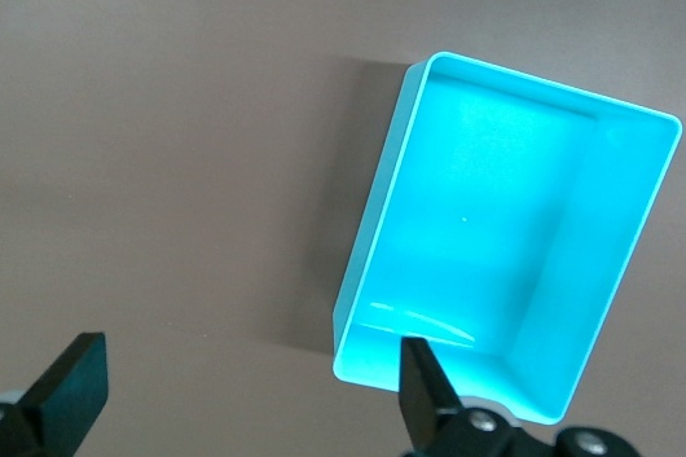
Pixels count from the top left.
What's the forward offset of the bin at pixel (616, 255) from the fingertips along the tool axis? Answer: The bin at pixel (616, 255): 29.9 centimeters.
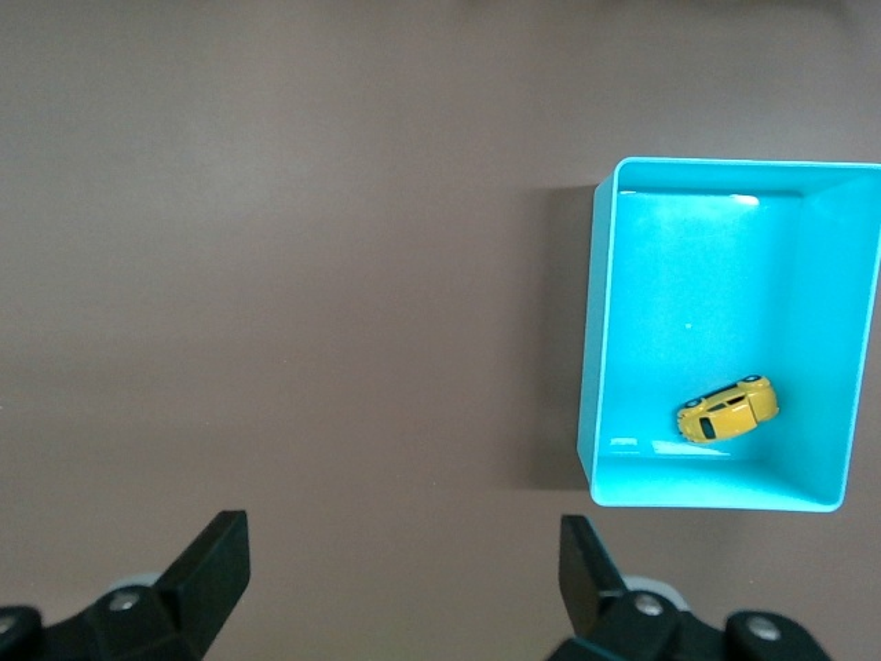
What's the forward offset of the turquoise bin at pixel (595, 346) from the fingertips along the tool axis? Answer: The turquoise bin at pixel (595, 346): 34.8 centimeters.
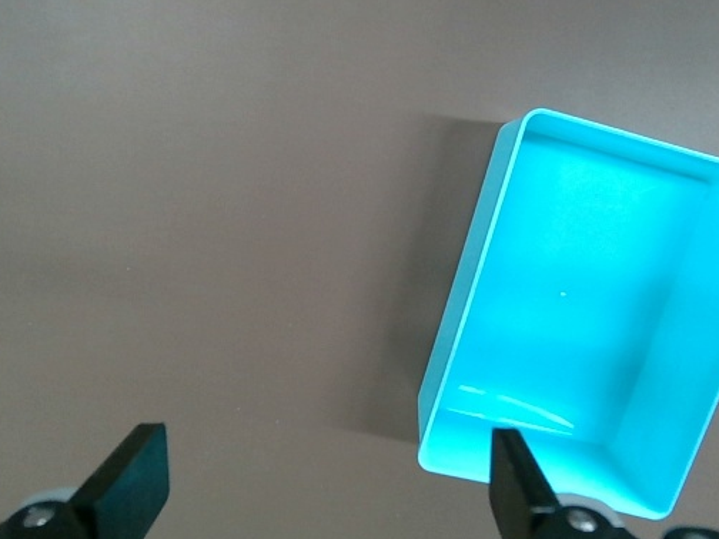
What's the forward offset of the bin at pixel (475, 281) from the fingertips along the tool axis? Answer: The bin at pixel (475, 281): 28.7 centimeters.
